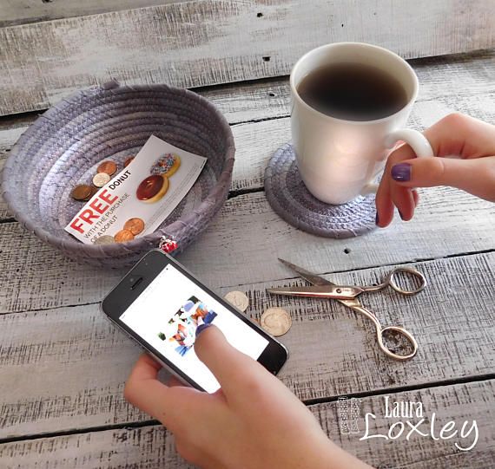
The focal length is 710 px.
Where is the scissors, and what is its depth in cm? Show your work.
Location: (353, 301)
Edge pixels: (267, 289), (412, 335)
Size in pixels = √((412 − 267)² + (335 − 289)²) = 152 px
Real size ≈ 11.8 cm
Depth = focal length × real size / size in pixels = 710 × 11.8 / 152 = 55.1 cm
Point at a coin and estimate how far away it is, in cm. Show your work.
Location: (276, 321)
Edge pixels: (261, 315), (290, 326)
Size in pixels = √((290 − 261)² + (326 − 315)²) = 31 px
Real size ≈ 2.3 cm
Depth = focal length × real size / size in pixels = 710 × 2.3 / 31 = 52.7 cm
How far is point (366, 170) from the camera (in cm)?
54.7
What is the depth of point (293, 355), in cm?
52.6
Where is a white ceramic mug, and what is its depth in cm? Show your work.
Location: (349, 141)
Edge pixels: (332, 202), (368, 44)
Size in pixels = √((368 − 332)² + (202 − 44)²) = 162 px
Real size ≈ 12.4 cm
Depth = focal length × real size / size in pixels = 710 × 12.4 / 162 = 54.3 cm
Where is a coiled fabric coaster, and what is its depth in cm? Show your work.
Location: (311, 206)
Edge pixels: (265, 173), (366, 232)
Size in pixels = √((366 − 265)² + (232 − 173)²) = 117 px
Real size ≈ 9.9 cm
Depth = focal length × real size / size in pixels = 710 × 9.9 / 117 = 60.1 cm
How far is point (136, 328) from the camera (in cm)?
51.1
